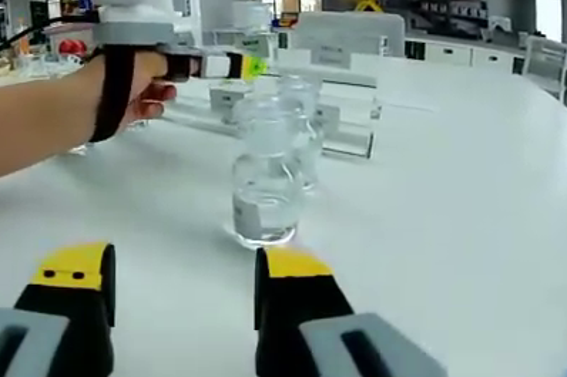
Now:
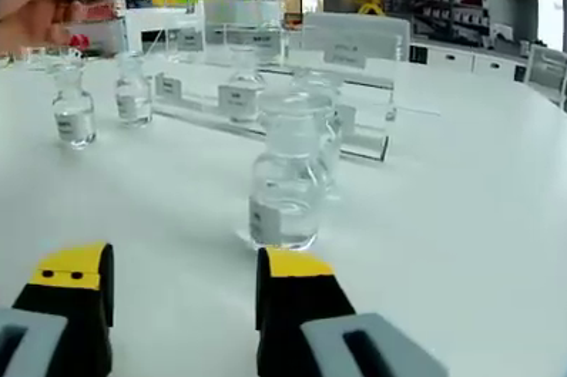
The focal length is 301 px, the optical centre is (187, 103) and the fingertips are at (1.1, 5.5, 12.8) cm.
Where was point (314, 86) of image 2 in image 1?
[292, 89]
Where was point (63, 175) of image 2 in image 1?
[63, 178]
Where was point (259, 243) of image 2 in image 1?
[249, 239]
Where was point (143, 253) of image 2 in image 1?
[141, 252]
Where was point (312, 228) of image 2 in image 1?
[292, 221]
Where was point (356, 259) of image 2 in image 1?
[337, 251]
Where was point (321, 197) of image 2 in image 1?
[299, 192]
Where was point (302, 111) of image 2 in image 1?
[274, 114]
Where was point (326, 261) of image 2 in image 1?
[323, 260]
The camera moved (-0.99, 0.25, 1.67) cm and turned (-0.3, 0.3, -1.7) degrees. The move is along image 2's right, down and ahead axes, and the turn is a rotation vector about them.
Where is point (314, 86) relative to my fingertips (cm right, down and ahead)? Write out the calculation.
Match in image 1: (292, 89)
Lens distortion: too large to triangulate
Depth: about 19.4 cm
Right of the camera: about 8.7 cm
Down from the camera: about -1.2 cm
Offset = (right, down, depth) - fingertips = (8.7, -1.2, 19.4) - (1.1, 5.5, 12.8) = (7.6, -6.7, 6.6) cm
Would closing now pinch that exact spot? no
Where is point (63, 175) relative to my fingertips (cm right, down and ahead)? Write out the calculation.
Match in image 1: (63, 178)
Lens distortion: too large to triangulate
Depth: about 25.6 cm
Right of the camera: about -11.4 cm
Down from the camera: about 6.7 cm
Offset = (right, down, depth) - fingertips = (-11.4, 6.7, 25.6) - (1.1, 5.5, 12.8) = (-12.5, 1.2, 12.8) cm
Would closing now pinch that exact spot? no
